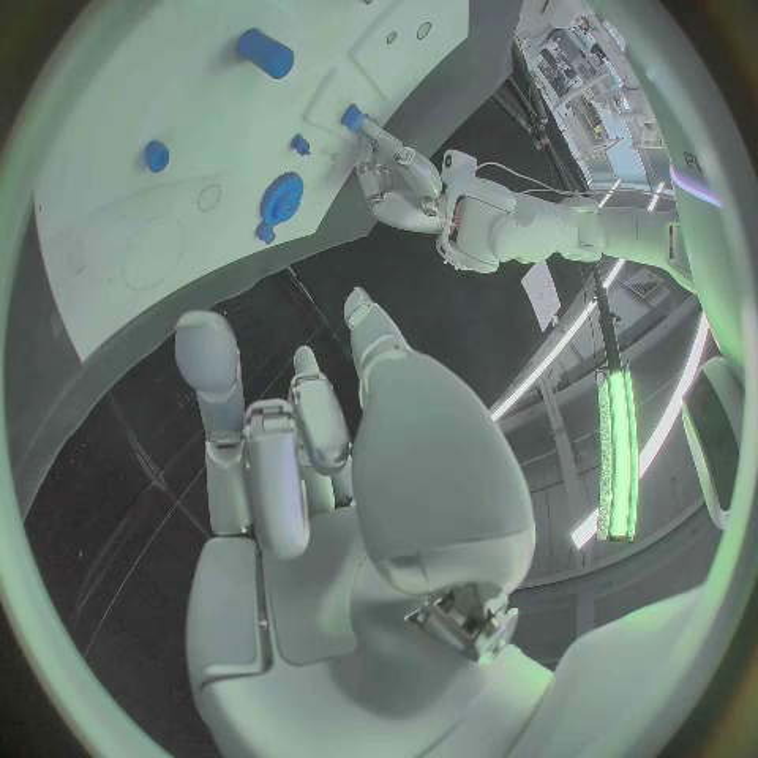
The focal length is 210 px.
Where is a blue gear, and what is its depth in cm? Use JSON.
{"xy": [283, 198], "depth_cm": 20.0}
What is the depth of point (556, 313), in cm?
99.7
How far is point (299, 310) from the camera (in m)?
0.87
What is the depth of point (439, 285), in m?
0.97
